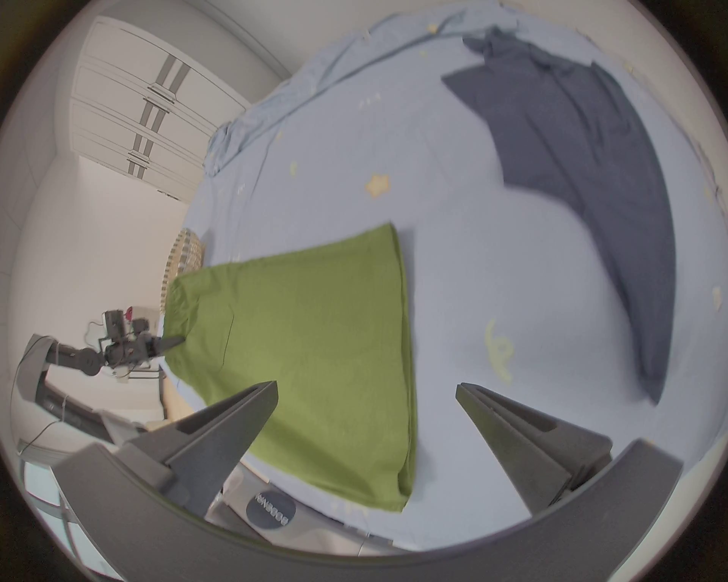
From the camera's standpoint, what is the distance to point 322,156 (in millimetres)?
307

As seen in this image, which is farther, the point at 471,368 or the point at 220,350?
the point at 220,350

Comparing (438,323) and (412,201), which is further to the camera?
(412,201)

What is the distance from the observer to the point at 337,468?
165 mm

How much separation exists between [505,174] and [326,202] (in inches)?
9.09

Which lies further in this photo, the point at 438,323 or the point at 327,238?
the point at 327,238

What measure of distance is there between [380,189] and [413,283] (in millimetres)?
131

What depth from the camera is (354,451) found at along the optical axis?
0.557 ft

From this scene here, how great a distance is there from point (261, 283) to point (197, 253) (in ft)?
1.19

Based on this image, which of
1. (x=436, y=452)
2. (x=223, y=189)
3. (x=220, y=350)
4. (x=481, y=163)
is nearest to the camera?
(x=436, y=452)

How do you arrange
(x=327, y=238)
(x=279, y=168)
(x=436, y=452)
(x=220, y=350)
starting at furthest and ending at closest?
(x=279, y=168) > (x=220, y=350) > (x=327, y=238) > (x=436, y=452)

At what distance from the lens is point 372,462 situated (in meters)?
0.16

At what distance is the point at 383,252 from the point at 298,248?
0.451ft

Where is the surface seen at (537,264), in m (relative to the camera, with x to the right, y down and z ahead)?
(0.150, -0.023, 0.135)

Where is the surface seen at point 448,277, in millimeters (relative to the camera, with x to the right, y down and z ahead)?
(78, -13, 172)

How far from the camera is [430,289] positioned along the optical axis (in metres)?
0.18

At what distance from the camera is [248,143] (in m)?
0.57

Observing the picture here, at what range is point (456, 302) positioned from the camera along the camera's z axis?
0.16m

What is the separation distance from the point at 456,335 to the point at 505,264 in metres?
0.08

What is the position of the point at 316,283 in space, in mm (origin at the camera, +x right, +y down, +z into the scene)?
(-58, -10, 239)

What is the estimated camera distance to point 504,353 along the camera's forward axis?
0.14 m

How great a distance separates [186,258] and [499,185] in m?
0.66

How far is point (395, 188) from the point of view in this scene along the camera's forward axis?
0.22m
